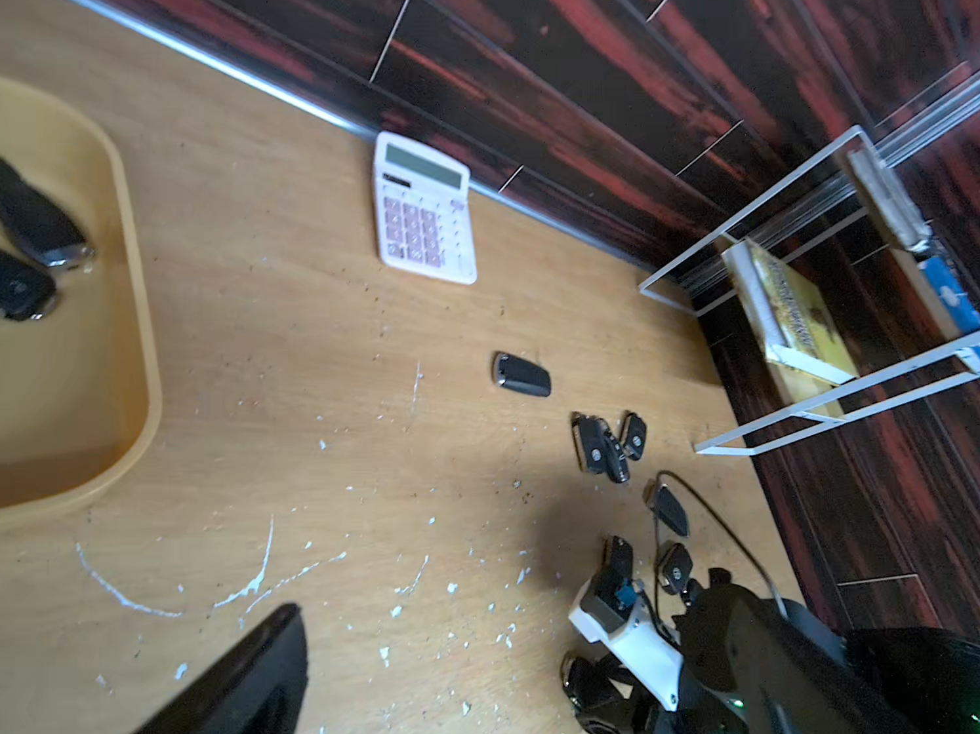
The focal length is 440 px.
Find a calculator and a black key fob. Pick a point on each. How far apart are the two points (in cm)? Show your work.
Calculator: at (421, 178), depth ≈ 51.5 cm
Black key fob: at (40, 230), depth ≈ 28.0 cm
Difference in the image plane ≈ 23.1 cm
Depth difference = 51.5 - 28.0 = 23.5 cm
Straight-line distance = sqrt(difference in the image plane^2 + depth difference^2) = sqrt(23.1^2 + 23.5^2) = 33.0 cm
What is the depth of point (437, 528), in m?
0.381
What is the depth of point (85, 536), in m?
0.249
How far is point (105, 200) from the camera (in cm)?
29.9
